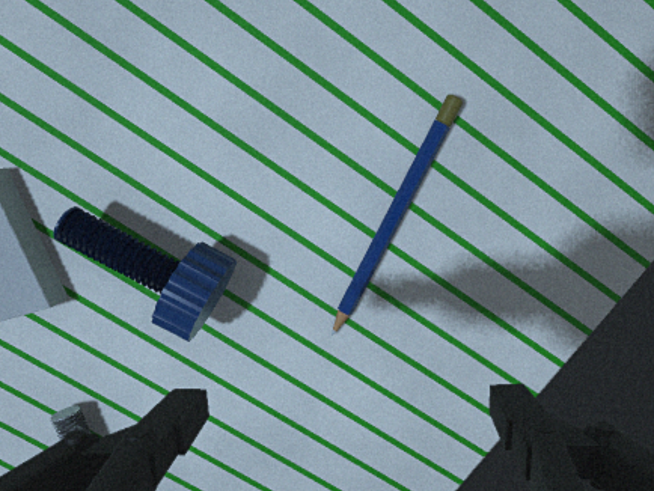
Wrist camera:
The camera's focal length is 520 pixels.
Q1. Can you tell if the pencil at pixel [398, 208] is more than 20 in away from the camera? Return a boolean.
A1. False

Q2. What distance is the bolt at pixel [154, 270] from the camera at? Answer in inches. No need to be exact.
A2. 10 in.

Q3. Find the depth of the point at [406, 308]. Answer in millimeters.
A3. 289 mm.

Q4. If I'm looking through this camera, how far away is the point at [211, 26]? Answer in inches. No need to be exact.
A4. 11 in.

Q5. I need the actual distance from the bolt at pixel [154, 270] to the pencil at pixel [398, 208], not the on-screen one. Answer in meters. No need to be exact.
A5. 0.13 m.

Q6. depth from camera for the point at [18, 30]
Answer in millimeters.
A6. 279 mm.

